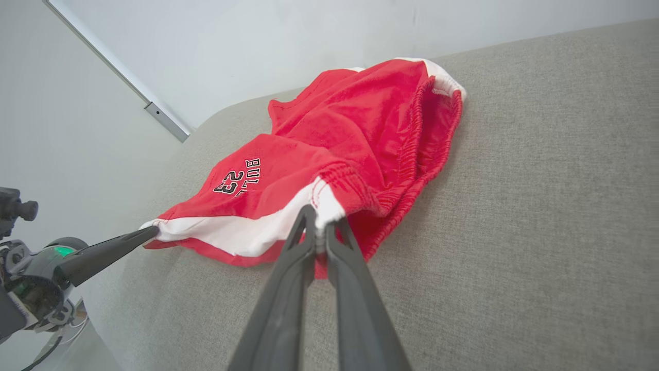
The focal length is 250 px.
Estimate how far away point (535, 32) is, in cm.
37.5
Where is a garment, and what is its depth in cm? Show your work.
Pixel: (389, 134)
Edge pixels: (233, 264), (437, 66)
Size in the image = √((437 − 233)² + (264 − 66)²) = 284 px
Real size ≈ 25.8 cm
Distance = focal length × real size / size in the image = 250 × 25.8 / 284 = 22.7 cm
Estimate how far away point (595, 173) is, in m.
0.14
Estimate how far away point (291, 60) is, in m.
0.62
